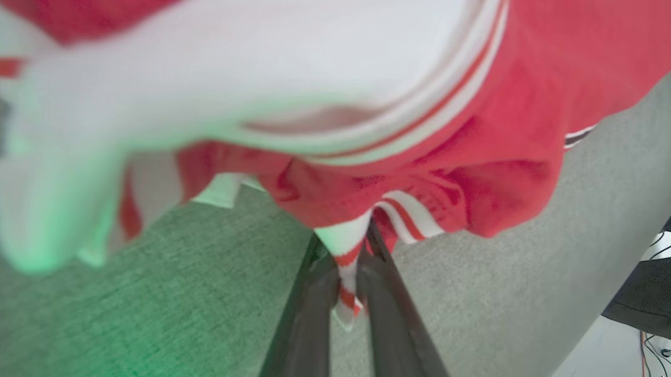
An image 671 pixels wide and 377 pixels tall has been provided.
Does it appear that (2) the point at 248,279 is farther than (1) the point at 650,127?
No

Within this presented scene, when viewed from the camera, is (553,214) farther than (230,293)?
Yes

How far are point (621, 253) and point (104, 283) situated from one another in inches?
14.26

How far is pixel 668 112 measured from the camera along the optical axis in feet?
0.890

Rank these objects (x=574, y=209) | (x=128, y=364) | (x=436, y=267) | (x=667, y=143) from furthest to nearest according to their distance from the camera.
(x=667, y=143) → (x=574, y=209) → (x=436, y=267) → (x=128, y=364)

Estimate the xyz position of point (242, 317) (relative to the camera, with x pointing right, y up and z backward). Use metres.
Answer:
(-0.031, -0.043, -0.104)

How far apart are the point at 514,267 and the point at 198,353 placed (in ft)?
0.530

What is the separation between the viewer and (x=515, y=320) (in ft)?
0.585

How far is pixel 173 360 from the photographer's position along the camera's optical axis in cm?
9.6

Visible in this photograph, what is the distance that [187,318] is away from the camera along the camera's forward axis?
0.317 feet

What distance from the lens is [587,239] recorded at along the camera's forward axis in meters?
0.213

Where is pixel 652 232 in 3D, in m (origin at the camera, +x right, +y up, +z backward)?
(0.330, -0.048, -0.292)

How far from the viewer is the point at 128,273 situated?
0.089 m

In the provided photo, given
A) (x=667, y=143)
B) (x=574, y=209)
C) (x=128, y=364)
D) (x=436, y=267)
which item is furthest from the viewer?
(x=667, y=143)

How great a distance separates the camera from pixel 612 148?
217 mm

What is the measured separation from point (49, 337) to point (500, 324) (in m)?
0.196

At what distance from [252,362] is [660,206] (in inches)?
16.35

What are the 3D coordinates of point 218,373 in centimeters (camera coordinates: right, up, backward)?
(-3.8, -6.0, -10.2)

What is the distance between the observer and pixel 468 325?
0.157 meters

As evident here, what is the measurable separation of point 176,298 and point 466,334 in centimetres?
13.8

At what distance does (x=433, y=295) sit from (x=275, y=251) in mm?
79

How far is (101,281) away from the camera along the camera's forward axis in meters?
0.087

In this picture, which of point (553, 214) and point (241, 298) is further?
point (553, 214)
